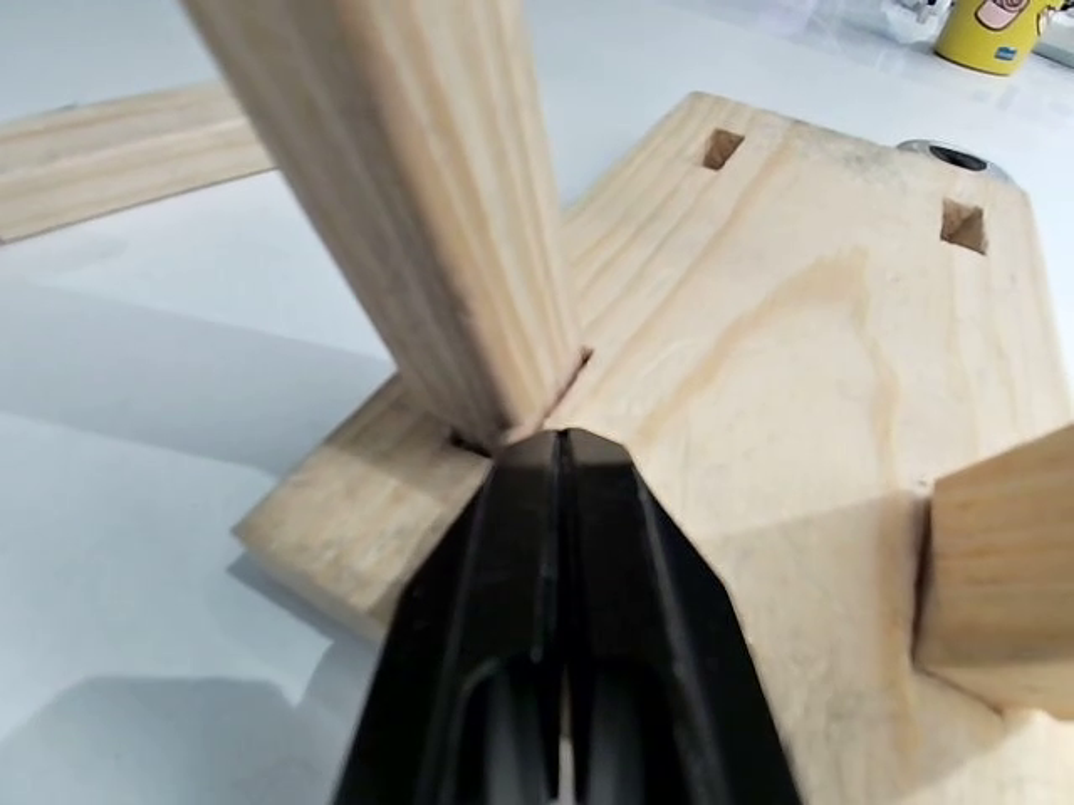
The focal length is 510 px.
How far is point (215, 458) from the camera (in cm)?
12.0
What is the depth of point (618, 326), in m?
0.122
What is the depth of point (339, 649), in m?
0.096
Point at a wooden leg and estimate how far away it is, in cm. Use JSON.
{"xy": [396, 109], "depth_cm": 5.5}
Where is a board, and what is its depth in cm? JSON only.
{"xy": [808, 356], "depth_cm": 12.1}
